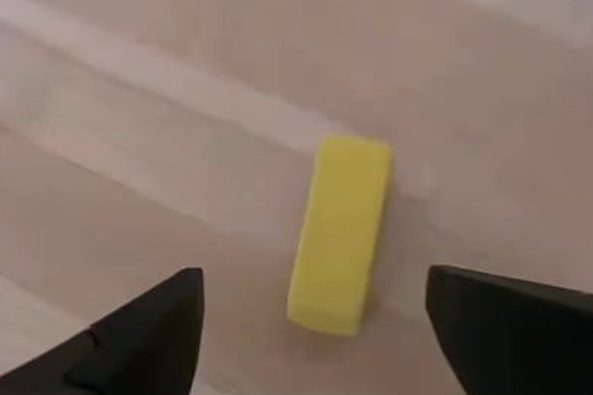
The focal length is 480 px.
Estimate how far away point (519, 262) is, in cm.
14.1
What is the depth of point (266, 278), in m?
0.153
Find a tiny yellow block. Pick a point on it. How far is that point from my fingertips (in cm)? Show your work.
Where the fingertips would meet: at (322, 288), depth ~ 10.9 cm
Tiny yellow block: at (339, 233), depth ~ 14.0 cm
Ahead = object depth - fingertip depth = 14.0 - 10.9 = 3.1 cm
Right of the fingertips ~ 0.8 cm
Down from the fingertips ~ -1.1 cm
Total distance = sqrt(ahead**2 + right**2 + down**2) = sqrt(3.1**2 + 0.8**2 + (-1.1)**2) = 3.4 cm
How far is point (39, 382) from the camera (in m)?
0.060
